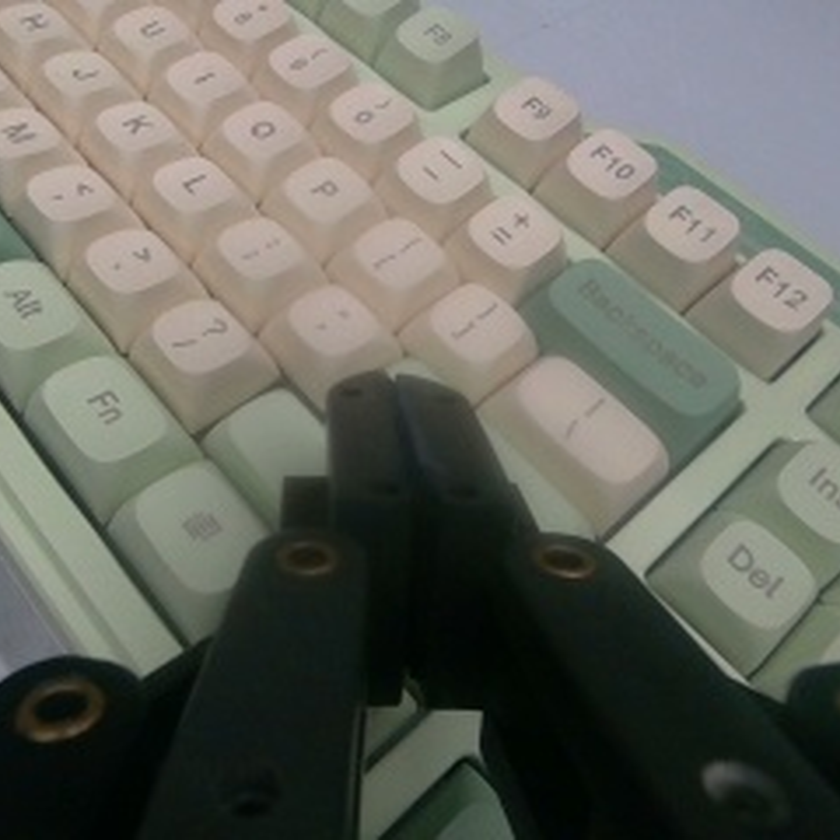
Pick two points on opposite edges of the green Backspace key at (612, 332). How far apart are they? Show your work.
True span ≈ 3.5 cm
Endpoints: (553, 281), (720, 426)
Span in pixels = √((720 − 553)² + (426 − 281)²) = 221 px
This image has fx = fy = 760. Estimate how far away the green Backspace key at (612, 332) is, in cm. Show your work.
Distance = focal length × true span / span in pixels = 760 × 3.5 / 221 = 12.0 cm
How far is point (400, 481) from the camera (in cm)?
7.9
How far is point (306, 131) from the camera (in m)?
0.14
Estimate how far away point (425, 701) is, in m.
0.08
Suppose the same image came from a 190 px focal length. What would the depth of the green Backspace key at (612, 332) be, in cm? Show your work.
Distance = focal length × true span / span in pixels = 190 × 3.5 / 221 = 3.0 cm
